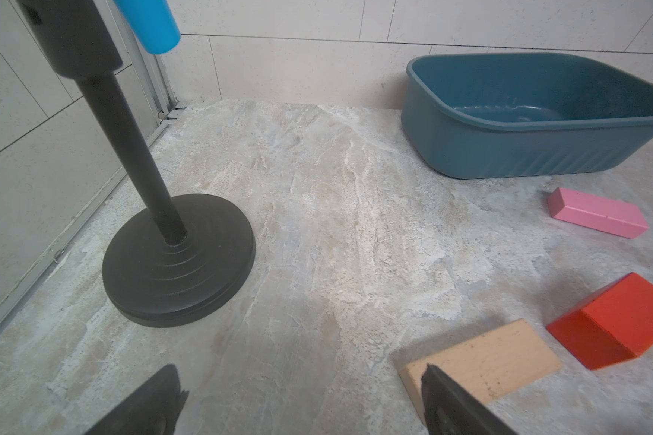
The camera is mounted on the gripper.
In the left-right direction, the plain wooden block at (498, 361) is displaced from the claw by 0.119 m to the right.
The straight-line distance between the gripper tips and the red cube at (590, 325) is 0.189 m.
The distance from the camera to the plain wooden block at (498, 361) is 0.151 m.
